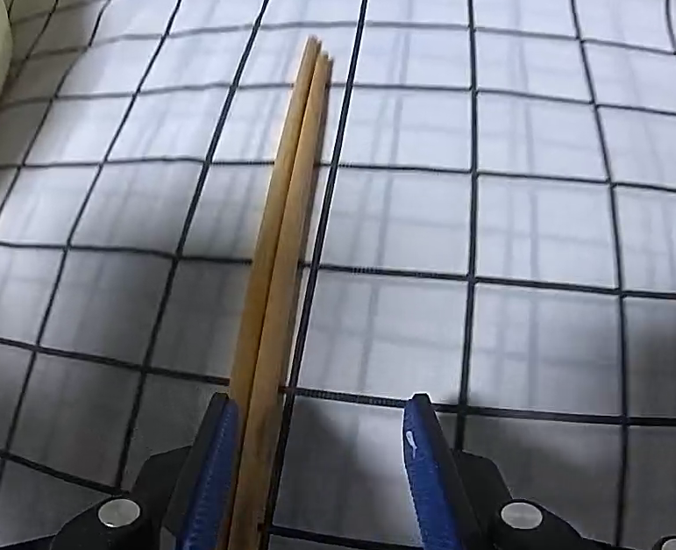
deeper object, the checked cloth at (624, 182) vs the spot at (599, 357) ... the checked cloth at (624, 182)
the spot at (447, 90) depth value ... 193 millimeters
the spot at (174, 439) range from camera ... 147 millimeters
